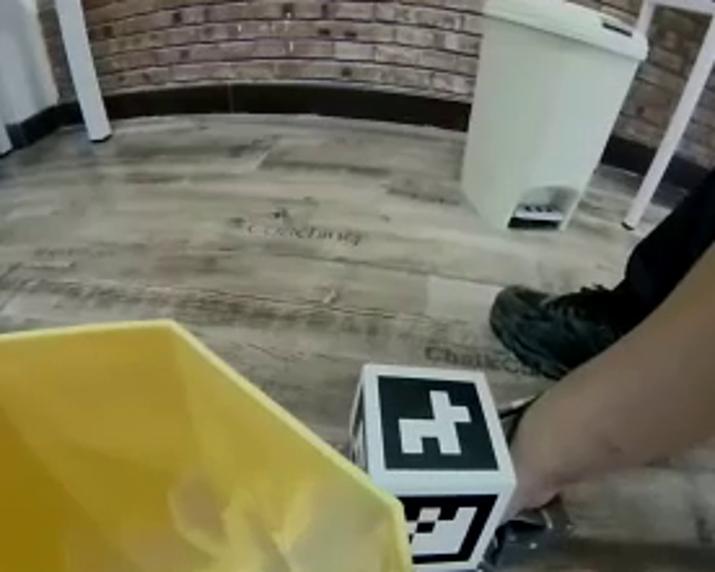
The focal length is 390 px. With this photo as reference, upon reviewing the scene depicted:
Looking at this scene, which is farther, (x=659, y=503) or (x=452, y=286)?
(x=452, y=286)

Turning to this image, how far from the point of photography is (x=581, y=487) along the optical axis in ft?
1.140

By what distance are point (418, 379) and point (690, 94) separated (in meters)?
0.897

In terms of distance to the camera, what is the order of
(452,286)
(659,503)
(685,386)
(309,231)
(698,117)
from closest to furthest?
(685,386) < (659,503) < (452,286) < (309,231) < (698,117)

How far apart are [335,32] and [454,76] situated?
14.49 inches

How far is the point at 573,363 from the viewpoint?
44.7 cm

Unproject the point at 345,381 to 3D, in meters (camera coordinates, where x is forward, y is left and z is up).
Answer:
(0.462, 0.015, -0.114)

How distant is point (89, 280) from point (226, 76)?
0.921m

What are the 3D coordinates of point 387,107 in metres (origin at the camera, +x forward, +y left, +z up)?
(1.229, -0.085, 0.562)

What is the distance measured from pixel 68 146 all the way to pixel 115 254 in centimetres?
85.6

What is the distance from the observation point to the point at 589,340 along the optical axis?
42.3 centimetres

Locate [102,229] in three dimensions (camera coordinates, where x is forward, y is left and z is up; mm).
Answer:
(750, 513, 136)

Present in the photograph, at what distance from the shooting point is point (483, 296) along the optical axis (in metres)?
0.601

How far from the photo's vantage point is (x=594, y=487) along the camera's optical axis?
34.6 cm

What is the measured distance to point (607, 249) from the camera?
2.454 ft

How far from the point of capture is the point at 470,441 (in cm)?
15.7

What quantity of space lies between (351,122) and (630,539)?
1.244 metres

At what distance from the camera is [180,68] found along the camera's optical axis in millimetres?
1250

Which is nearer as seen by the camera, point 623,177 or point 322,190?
point 322,190

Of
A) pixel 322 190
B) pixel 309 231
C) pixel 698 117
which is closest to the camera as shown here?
pixel 309 231

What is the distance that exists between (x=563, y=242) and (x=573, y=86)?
30.6 centimetres

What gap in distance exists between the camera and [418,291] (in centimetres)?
60.4

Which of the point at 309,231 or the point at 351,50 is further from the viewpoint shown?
the point at 351,50
